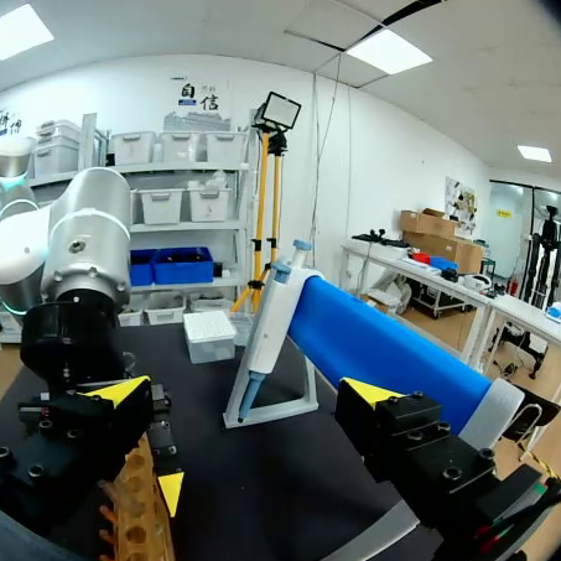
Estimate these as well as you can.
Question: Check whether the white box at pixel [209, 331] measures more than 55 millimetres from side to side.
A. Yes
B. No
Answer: A.

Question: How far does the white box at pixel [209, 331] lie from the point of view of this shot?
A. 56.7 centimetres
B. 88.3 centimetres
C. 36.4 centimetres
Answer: A.

